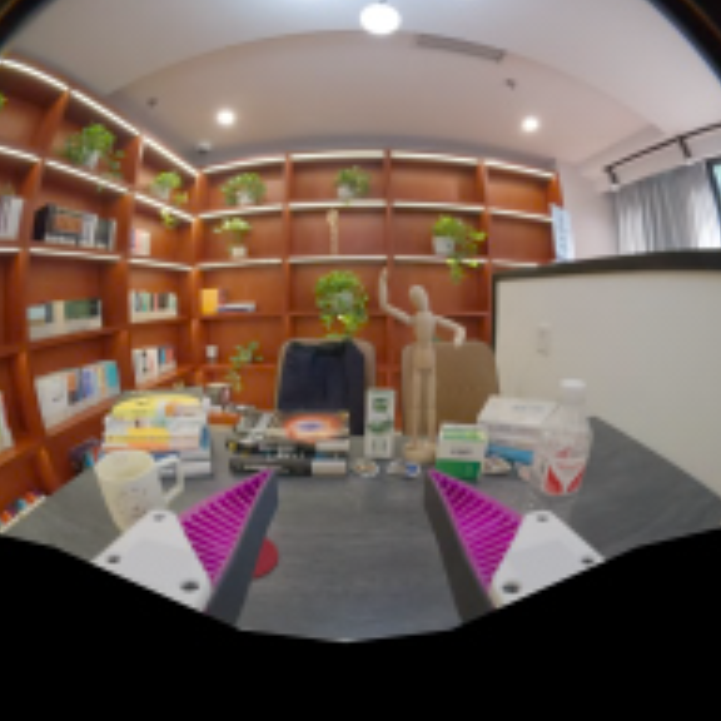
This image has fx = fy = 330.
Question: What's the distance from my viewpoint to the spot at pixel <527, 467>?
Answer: roughly 527 millimetres

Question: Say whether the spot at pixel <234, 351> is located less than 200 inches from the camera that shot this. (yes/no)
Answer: yes

